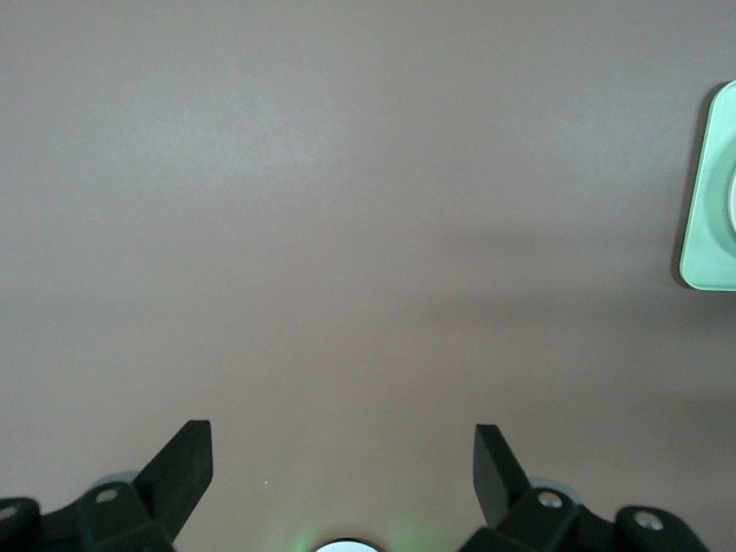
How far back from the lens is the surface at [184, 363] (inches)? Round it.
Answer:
approx. 25 in
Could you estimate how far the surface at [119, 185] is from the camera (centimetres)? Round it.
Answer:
approx. 59 cm
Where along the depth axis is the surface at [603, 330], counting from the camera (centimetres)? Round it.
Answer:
approx. 62 cm
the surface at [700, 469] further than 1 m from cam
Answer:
no
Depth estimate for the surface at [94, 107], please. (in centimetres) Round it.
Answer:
approx. 57 cm
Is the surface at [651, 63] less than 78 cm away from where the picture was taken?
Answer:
yes
